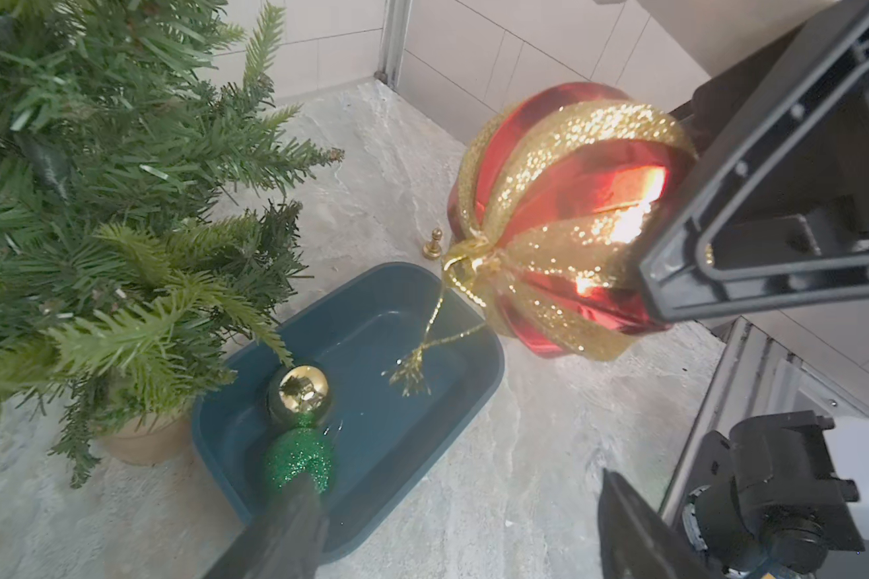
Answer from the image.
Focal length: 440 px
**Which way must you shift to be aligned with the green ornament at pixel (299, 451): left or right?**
left

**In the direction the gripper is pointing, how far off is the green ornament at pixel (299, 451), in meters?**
0.159 meters

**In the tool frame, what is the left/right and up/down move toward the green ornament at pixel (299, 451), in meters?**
left: 0.120 meters, then down: 0.196 meters

